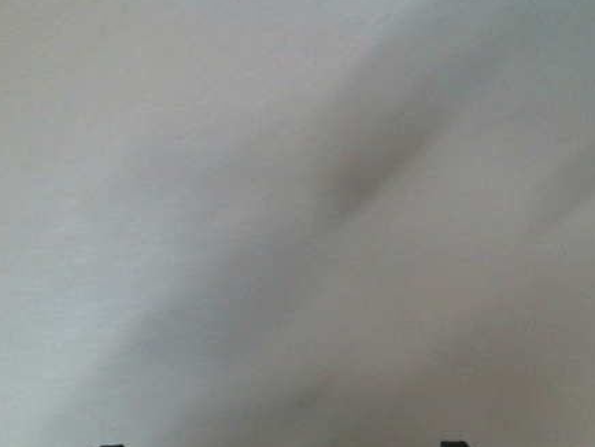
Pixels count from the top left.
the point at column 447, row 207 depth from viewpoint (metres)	0.236
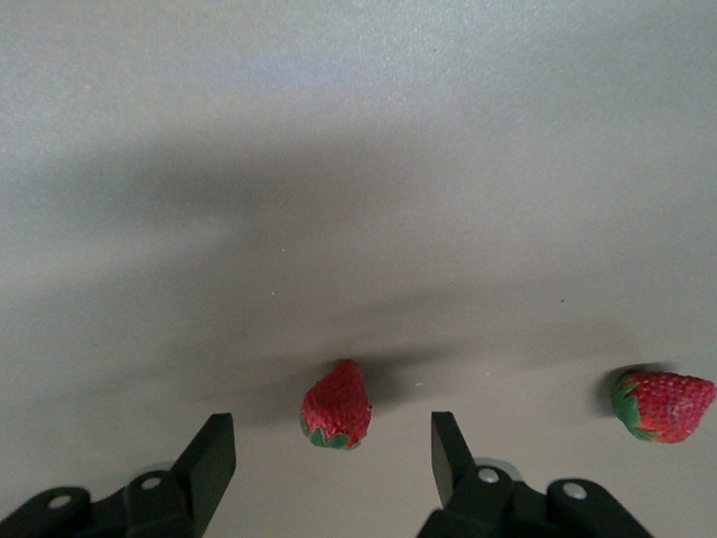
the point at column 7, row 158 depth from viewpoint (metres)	0.157
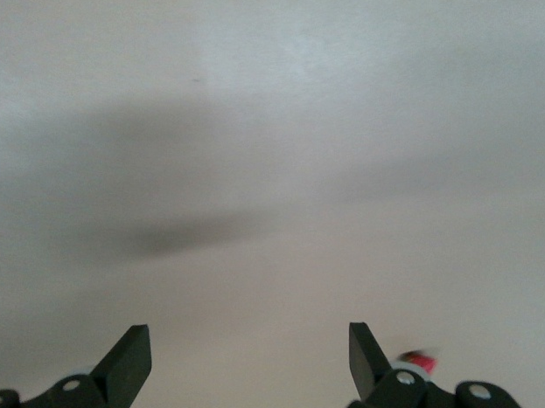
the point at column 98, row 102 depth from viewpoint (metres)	0.289
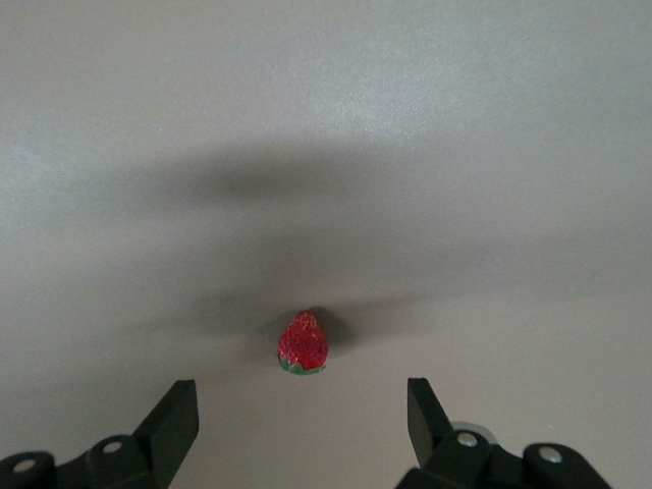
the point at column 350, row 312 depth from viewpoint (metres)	0.255
